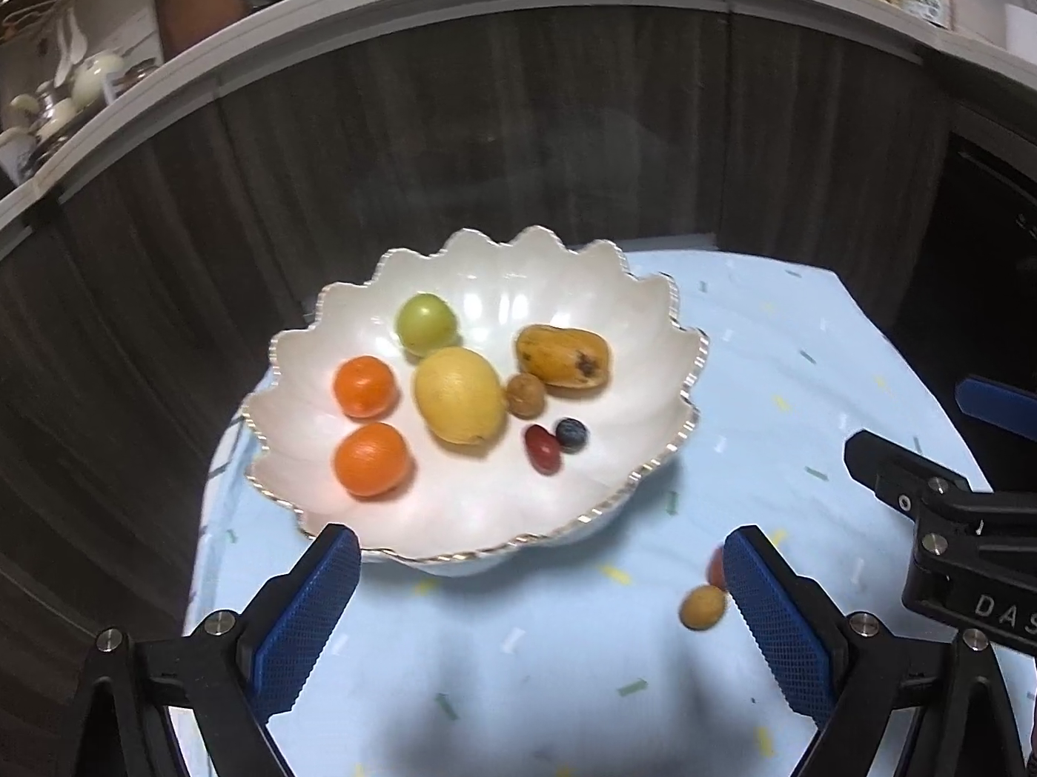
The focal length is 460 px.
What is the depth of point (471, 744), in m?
0.167
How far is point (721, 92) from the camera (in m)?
0.416
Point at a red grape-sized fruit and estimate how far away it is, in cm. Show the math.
Pixel: (543, 450)
Edges: (534, 424), (551, 474)
Size in the image = √((551 − 534)² + (474 − 424)²) = 53 px
Physical size ≈ 3.1 cm
Depth = focal length × physical size / size in the image = 460 × 3.1 / 53 = 26.9 cm
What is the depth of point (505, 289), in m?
0.361
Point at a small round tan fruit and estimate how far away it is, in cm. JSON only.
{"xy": [703, 607], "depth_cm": 19.1}
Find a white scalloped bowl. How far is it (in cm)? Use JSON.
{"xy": [461, 513], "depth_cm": 25.1}
